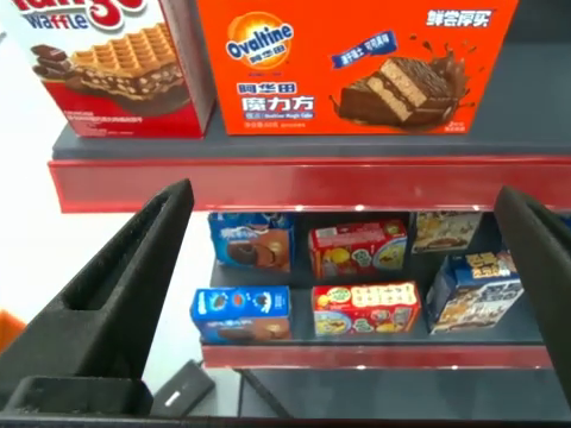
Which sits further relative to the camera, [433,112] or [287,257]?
[287,257]

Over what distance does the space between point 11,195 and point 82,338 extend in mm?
1606

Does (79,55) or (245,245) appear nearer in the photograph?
(79,55)

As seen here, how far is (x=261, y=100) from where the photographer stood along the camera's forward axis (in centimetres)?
24.4

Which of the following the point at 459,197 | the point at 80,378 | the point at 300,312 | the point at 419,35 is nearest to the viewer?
the point at 80,378

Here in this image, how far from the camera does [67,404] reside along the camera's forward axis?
65mm

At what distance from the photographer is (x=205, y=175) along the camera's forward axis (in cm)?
26.7

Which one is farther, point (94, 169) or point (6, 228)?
point (6, 228)

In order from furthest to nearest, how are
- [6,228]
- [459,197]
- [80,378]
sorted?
1. [6,228]
2. [459,197]
3. [80,378]

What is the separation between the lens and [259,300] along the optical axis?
0.530 meters

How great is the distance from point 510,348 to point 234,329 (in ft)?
1.307

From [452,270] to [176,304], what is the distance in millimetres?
866

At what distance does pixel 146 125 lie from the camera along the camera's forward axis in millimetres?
266

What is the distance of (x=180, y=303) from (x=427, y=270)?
77.0 cm

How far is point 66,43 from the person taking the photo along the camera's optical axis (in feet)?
0.735

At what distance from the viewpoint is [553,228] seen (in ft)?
0.318

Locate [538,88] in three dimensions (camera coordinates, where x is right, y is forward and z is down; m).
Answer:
(0.194, 0.286, -0.096)

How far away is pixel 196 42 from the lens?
0.242m

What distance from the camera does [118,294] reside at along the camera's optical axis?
0.085 m

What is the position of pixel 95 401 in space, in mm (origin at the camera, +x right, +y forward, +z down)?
(-31, 66, 31)

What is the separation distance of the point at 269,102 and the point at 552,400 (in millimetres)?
949

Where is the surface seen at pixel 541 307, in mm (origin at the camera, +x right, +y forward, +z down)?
(66, 96, 24)

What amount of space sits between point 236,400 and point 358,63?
0.911m
